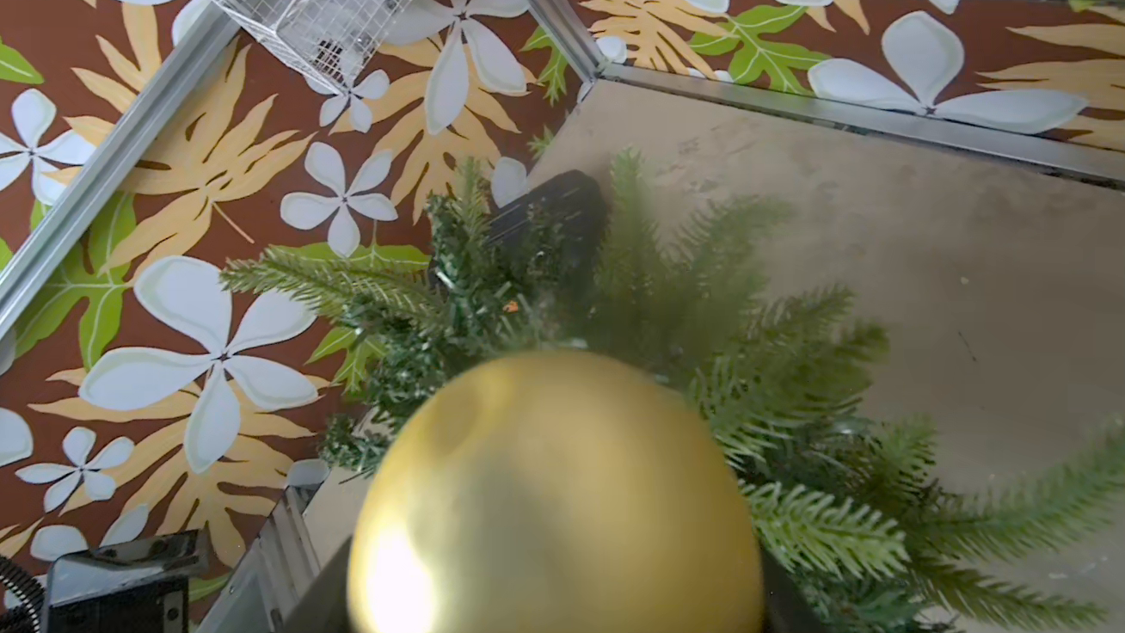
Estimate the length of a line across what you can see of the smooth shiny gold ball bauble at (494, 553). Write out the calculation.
Actual size ≈ 5.5 cm
Edge pixels: (351, 553), (759, 553)
Size in the image = 759 - 351 = 408 px
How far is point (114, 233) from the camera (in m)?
0.61
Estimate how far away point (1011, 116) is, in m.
0.48
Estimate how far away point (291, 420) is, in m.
0.79
